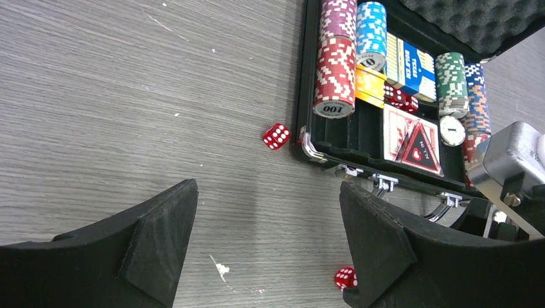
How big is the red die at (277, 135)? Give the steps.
True size ≈ 2.4 cm
Edges: (268, 145), (286, 127)
Size in the image = √((286 − 268)² + (145 − 127)²) = 25 px
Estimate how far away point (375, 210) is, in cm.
9.9
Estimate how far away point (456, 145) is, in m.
0.36
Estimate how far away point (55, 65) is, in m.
0.19
